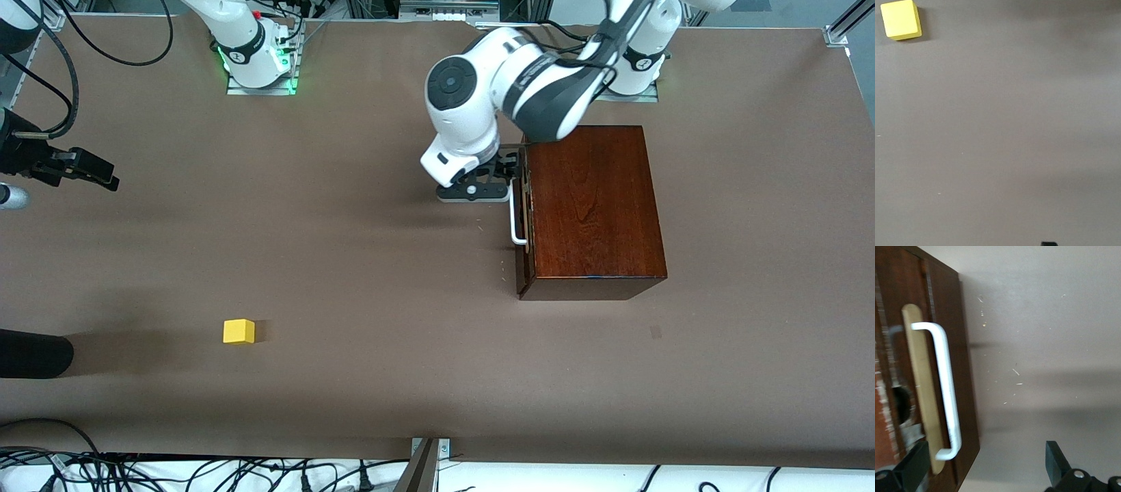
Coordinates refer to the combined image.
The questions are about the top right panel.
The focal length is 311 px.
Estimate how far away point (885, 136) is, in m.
0.559
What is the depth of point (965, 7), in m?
0.515
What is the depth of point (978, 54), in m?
0.530
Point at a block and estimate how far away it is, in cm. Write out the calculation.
Position in the image: (901, 21)
Edge pixels: (883, 23), (919, 17)
Apparent size = √((919 − 883)² + (23 − 17)²) = 36 px
Actual size ≈ 5.5 cm
Distance = focal length × actual size ÷ apparent size = 311 × 5.5 ÷ 36 = 47.5 cm
